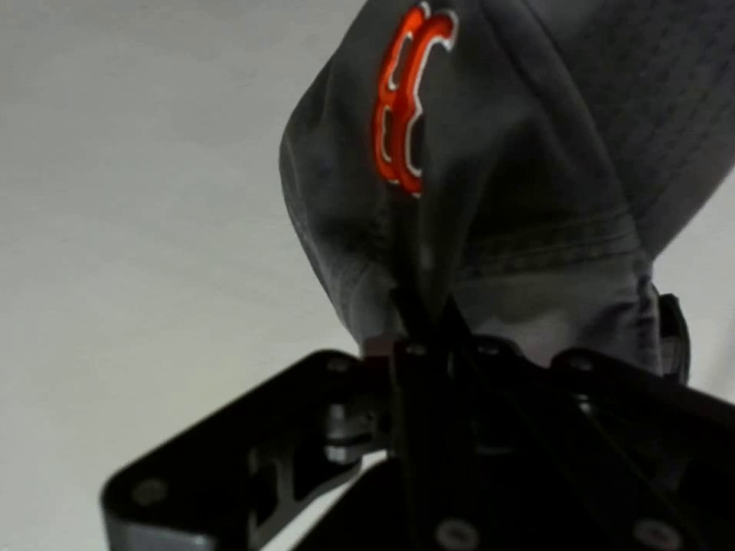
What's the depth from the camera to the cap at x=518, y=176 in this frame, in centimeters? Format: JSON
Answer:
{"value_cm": 15.8}
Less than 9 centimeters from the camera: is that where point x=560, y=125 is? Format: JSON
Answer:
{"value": false}
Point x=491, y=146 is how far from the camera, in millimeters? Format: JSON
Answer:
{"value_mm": 153}
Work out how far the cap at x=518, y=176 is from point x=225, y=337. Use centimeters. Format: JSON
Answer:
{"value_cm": 57.5}
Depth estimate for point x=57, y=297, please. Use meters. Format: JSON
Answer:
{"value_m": 0.721}
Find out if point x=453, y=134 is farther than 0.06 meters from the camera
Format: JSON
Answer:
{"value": true}
